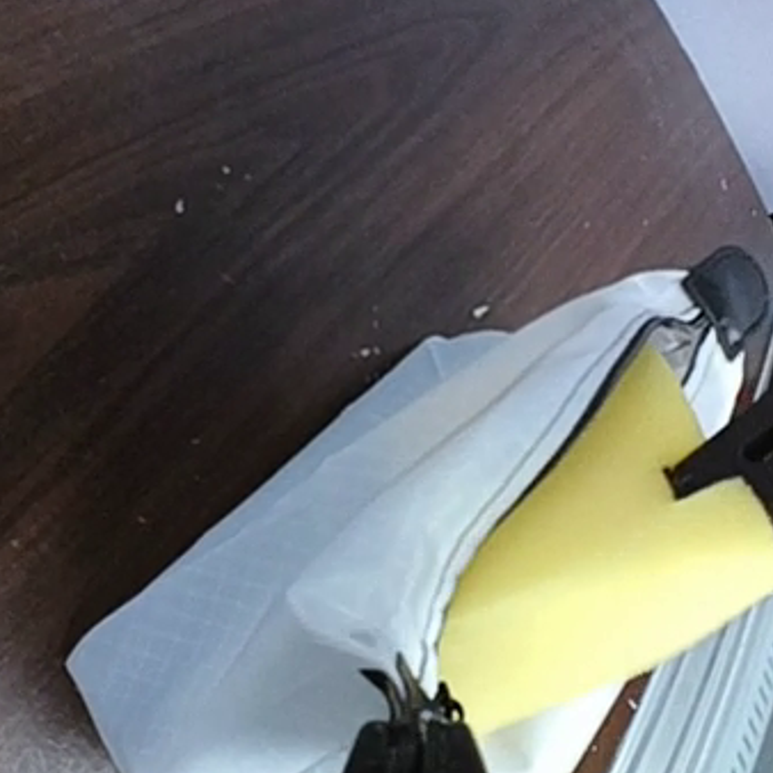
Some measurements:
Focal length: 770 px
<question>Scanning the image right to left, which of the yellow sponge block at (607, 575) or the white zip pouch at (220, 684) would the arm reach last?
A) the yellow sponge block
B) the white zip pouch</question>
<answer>B) the white zip pouch</answer>
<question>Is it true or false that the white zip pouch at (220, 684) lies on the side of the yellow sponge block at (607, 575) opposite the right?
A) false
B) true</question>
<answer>B) true</answer>
